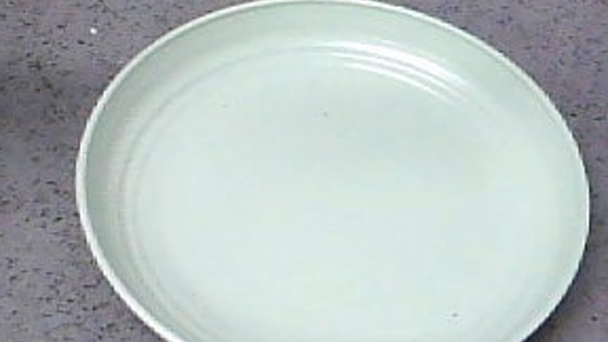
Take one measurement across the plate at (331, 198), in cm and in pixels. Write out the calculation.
True size ~ 19.3 cm
Edges: (79, 198), (587, 198)
Apparent size = 587 - 79 = 508 px
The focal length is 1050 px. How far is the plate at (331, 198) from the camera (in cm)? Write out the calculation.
Distance = focal length * true size / apparent size = 1050 * 19.3 / 508 = 39.9 cm
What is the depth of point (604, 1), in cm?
53.2
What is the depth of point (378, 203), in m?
0.420
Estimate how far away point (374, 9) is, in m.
0.472
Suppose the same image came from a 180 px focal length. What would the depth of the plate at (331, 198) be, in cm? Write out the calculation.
Distance = focal length * true size / apparent size = 180 * 19.3 / 508 = 6.8 cm
